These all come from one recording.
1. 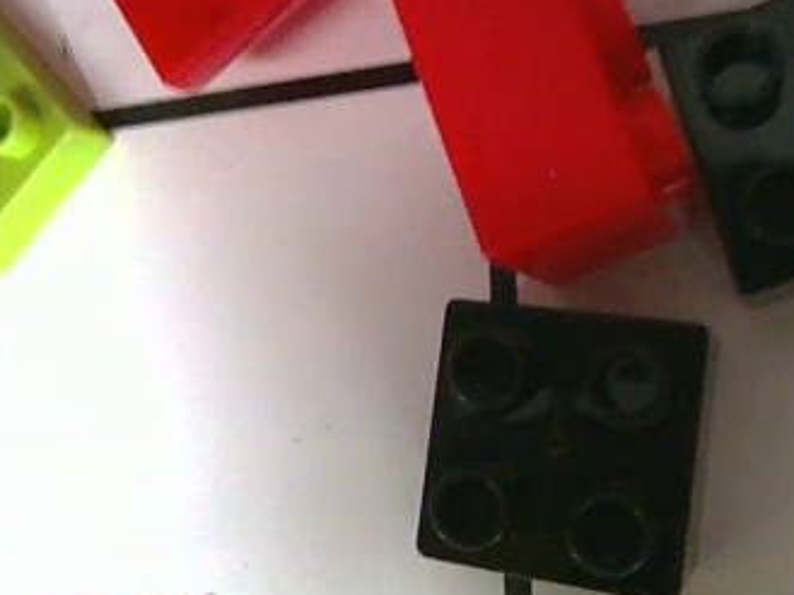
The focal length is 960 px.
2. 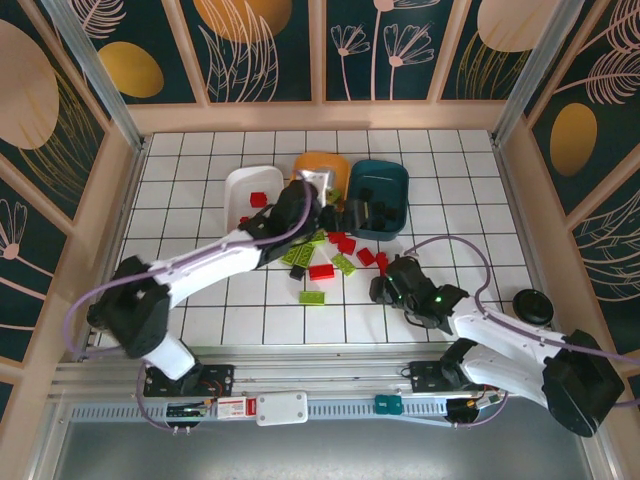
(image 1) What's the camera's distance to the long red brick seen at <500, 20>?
104 millimetres
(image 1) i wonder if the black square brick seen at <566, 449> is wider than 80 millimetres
no
